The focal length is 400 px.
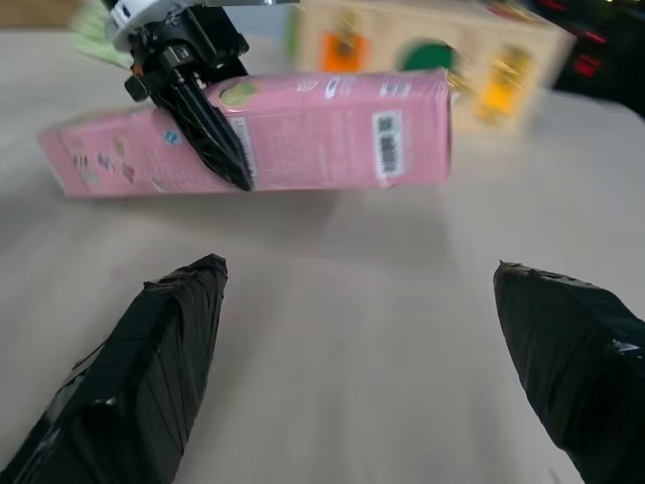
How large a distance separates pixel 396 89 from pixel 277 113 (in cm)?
6.6

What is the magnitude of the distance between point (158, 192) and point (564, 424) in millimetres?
257

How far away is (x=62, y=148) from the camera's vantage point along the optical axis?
267 mm

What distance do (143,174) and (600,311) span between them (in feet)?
0.861

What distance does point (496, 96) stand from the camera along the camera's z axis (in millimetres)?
468

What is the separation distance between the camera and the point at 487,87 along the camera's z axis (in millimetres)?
464

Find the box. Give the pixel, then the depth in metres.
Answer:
[323,132], 0.222 metres

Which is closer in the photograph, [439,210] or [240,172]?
[240,172]

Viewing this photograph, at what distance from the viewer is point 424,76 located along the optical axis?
0.223 metres

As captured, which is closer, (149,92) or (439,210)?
(149,92)

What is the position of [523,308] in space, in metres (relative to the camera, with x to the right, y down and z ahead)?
(0.046, 0.014, 0.087)

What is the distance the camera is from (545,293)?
7.9 centimetres

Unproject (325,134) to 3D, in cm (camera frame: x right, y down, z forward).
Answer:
(0.4, -6.1, 22.2)

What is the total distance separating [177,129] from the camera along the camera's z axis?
240 mm

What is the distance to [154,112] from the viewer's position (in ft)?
0.790

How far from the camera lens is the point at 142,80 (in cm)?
23.2

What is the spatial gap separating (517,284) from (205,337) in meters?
0.071

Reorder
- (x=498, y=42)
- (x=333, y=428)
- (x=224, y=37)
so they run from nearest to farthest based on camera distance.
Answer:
1. (x=333, y=428)
2. (x=224, y=37)
3. (x=498, y=42)
